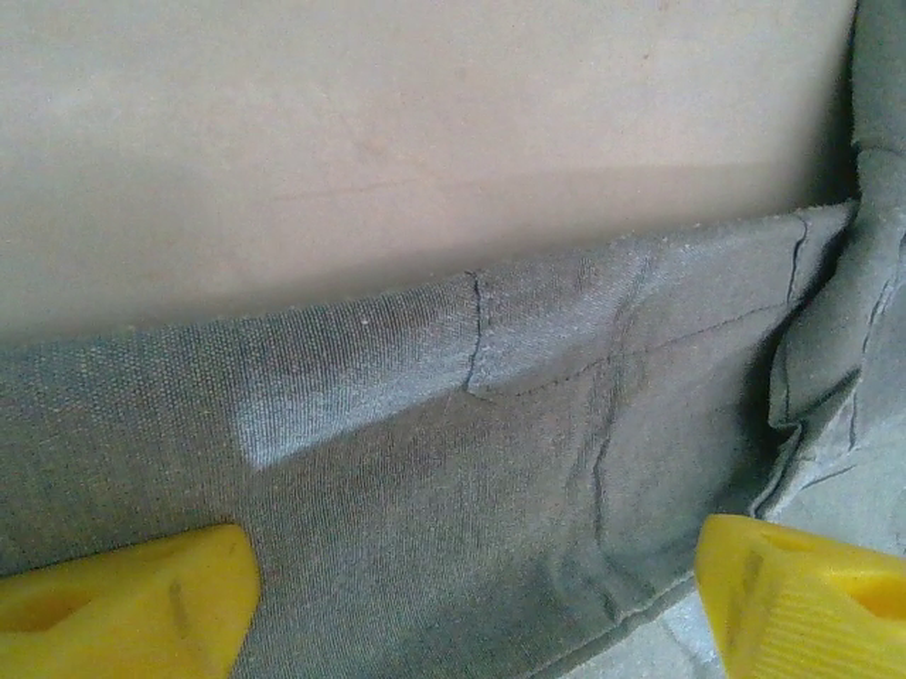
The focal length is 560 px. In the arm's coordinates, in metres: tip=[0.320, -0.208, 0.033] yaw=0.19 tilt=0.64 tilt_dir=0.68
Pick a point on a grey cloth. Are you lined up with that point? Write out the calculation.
Grey cloth: pixel (473, 467)
Where the gripper would land if lowered straight down: (414, 507)
Error right in the image ≈ 0.013 m
Error up in the image ≈ 0.006 m
Image right, in the arm's axes = (cos(yaw), sin(yaw)) = (cos(0.19), sin(0.19)) = (0.982, 0.189)
Image up, in the arm's axes = (-sin(yaw), cos(yaw)) = (-0.189, 0.982)
Move = error right × image right + error up × image up = 0.013 × (0.982, 0.189) + 0.006 × (-0.189, 0.982) = (0.012, 0.008) m
Goal = tip + move = (0.320, -0.208) + (0.012, 0.008) = (0.332, -0.200) m
Length of the move = √(0.012² + 0.008²) = 0.014 m
Lined up (within 0.02 m)? 0.014 < 0.02, so yes
